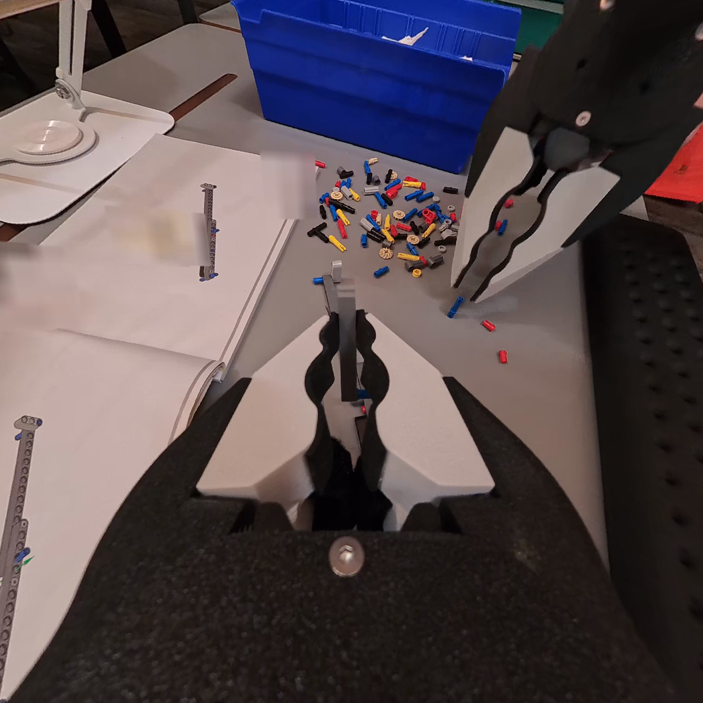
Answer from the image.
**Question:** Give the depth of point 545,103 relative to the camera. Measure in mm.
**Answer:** 155mm.

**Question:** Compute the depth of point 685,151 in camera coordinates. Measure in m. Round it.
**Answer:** 1.47m.

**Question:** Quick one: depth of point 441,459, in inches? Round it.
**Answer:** 3in.

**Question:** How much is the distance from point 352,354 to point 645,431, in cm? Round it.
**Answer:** 21cm.

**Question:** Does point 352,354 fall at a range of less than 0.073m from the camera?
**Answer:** No.

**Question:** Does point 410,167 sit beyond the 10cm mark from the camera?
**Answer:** Yes.

